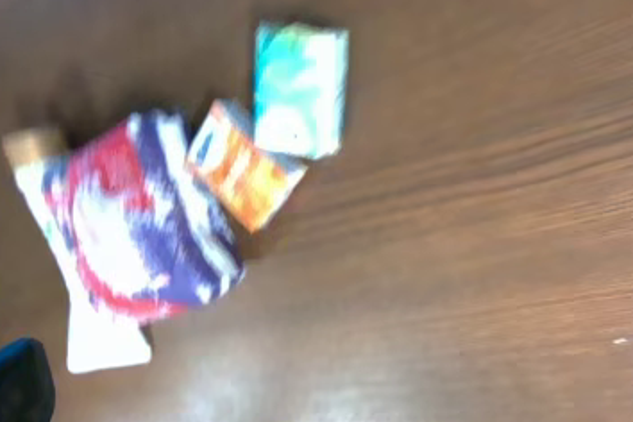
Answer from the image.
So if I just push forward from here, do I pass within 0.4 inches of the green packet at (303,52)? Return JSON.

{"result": false}

